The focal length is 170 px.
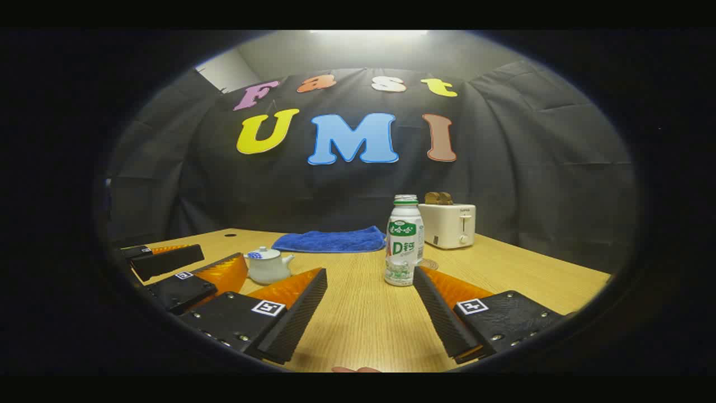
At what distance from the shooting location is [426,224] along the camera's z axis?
522 millimetres

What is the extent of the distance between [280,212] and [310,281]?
24.39 inches

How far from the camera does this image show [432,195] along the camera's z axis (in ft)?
1.744

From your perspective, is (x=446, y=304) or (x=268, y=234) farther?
(x=268, y=234)

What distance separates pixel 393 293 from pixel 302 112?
2.652 ft

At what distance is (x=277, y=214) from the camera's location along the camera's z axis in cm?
66.3

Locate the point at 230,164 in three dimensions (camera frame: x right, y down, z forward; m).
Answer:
(-0.627, -0.279, 0.601)

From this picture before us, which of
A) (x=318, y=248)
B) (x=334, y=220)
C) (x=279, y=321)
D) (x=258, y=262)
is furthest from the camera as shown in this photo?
(x=334, y=220)

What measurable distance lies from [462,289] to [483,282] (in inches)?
9.28

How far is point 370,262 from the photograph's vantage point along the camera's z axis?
39.1 cm

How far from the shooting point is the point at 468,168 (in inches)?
24.26

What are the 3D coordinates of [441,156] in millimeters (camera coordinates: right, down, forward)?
(355, -283, 615)

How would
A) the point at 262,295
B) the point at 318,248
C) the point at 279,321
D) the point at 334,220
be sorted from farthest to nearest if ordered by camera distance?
the point at 334,220 → the point at 318,248 → the point at 262,295 → the point at 279,321

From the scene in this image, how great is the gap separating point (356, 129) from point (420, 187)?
374 millimetres

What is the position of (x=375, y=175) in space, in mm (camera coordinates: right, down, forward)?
(64, -171, 632)

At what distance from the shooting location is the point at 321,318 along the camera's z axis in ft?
0.587

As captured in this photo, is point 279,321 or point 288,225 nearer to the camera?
point 279,321

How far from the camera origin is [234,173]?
623 mm

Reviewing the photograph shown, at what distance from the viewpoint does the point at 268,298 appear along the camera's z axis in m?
0.084

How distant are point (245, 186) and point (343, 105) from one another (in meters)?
0.612

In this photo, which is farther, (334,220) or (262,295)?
(334,220)

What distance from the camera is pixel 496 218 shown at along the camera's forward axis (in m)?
0.532

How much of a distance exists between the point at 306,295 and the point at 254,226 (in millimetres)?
737
